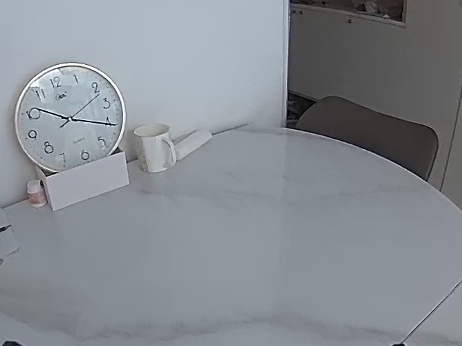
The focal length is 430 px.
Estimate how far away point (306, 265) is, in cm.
72.1
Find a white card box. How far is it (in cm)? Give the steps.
Pixel: (88, 188)
Edges: (45, 191), (127, 171)
Span in the image = sqrt((127 - 45)**2 + (191 - 171)**2) = 84 px
Actual span ~ 19.0 cm
Depth = focal length * actual span / span in the image = 430 * 19.0 / 84 = 97.3 cm
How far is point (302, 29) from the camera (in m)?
2.475
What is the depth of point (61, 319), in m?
0.638
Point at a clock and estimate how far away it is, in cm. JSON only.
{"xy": [70, 117], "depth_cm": 89.2}
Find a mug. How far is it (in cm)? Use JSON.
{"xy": [153, 148], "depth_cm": 97.6}
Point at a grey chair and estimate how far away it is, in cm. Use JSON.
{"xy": [371, 135], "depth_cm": 110.5}
